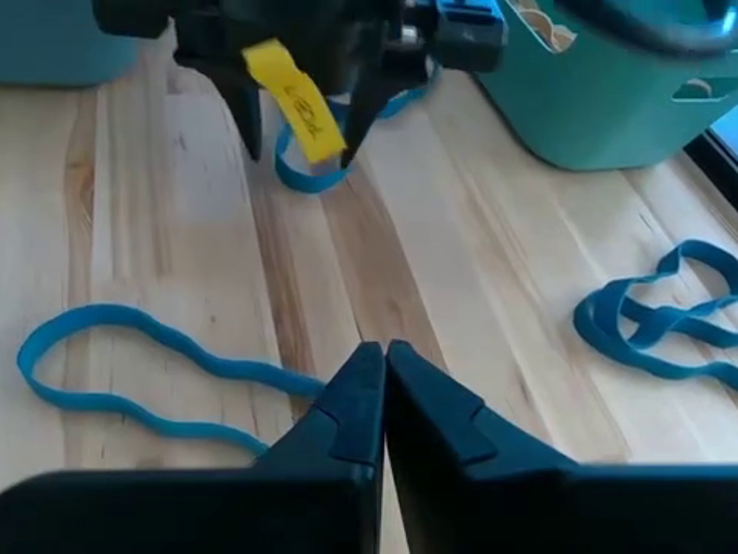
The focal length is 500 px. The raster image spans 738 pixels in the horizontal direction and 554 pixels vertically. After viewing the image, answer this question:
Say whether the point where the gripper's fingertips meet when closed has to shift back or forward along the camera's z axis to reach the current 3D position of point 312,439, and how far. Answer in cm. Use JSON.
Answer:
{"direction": "back", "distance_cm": 4.6}

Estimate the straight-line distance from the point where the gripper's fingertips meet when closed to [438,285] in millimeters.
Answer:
197

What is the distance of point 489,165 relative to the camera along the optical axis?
38.3cm

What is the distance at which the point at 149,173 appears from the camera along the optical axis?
0.292m

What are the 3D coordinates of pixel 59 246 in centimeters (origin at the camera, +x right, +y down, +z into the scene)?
(-16.0, -1.6, 24.8)

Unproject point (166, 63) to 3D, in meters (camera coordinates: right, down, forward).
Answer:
(-0.148, -0.156, 0.355)

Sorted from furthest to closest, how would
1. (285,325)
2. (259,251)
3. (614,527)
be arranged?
(259,251), (285,325), (614,527)

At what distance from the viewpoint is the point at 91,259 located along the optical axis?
249 millimetres

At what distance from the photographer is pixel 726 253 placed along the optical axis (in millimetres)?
374

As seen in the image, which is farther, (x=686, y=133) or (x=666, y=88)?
(x=686, y=133)

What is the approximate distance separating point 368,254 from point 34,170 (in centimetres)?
19.7

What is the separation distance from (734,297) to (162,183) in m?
0.378

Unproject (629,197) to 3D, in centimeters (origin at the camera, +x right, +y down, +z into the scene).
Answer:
(20.6, -6.3, 40.6)

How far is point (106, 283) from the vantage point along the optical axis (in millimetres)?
244

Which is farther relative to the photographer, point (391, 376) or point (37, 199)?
point (37, 199)

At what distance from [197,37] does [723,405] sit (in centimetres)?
35.4

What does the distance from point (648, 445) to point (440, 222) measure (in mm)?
174

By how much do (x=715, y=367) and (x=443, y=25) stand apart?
26.1cm

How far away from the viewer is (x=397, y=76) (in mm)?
232

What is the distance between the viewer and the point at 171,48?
0.367 metres

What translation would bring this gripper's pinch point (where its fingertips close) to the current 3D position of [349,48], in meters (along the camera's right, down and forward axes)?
(-0.011, -0.099, 0.066)

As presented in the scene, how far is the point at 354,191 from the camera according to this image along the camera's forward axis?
0.329 m

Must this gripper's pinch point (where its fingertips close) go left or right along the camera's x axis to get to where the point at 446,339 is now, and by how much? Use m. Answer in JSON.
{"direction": "right", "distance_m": 0.038}

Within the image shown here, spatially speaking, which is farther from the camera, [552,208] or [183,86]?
[552,208]

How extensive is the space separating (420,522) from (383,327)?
19.9cm

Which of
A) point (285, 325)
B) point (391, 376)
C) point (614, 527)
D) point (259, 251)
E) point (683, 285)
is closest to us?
point (614, 527)

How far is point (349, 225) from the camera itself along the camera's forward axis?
31.1cm
